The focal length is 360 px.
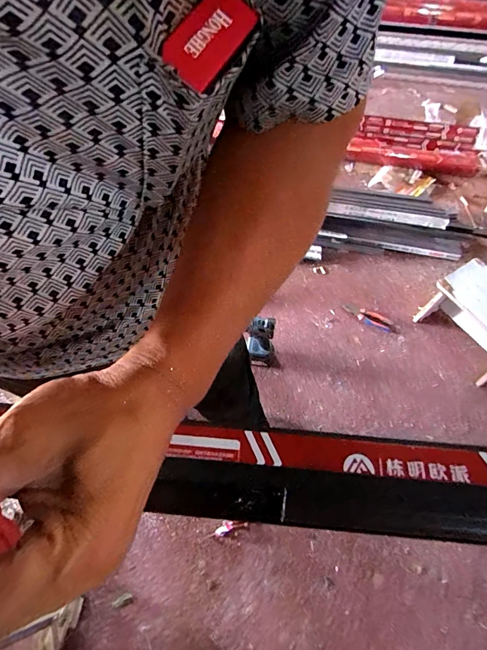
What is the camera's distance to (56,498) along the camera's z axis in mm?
149

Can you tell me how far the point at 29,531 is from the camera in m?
0.14

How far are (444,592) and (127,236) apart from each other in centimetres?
116.0

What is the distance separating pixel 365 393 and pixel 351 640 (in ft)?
2.15

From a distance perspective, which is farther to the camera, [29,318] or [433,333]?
[433,333]

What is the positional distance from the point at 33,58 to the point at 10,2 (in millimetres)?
21

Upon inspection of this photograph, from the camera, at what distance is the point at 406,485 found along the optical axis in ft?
0.83

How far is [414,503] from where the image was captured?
0.25 metres

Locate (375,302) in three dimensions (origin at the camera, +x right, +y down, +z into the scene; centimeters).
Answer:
(50.1, -8.5, 135.8)

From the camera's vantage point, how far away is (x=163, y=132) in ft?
0.58

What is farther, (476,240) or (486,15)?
(486,15)

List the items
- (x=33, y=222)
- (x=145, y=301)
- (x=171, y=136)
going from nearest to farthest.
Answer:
(x=171, y=136), (x=33, y=222), (x=145, y=301)

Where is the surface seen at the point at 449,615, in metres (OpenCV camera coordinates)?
(0.517, 0.727, 0.892)

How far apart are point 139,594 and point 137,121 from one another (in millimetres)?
1147

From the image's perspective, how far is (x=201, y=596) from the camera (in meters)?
0.94

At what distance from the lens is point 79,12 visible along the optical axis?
0.13 metres

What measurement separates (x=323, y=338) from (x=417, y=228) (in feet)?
1.87

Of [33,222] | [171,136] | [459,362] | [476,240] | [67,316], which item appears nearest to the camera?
[171,136]

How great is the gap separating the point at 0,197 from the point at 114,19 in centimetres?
9.4

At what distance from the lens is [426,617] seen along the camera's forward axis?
0.90 metres

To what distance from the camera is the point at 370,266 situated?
1.41 m

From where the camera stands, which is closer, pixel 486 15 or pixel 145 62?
pixel 145 62

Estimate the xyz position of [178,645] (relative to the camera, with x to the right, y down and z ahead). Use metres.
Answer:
(-0.159, 0.789, 0.884)
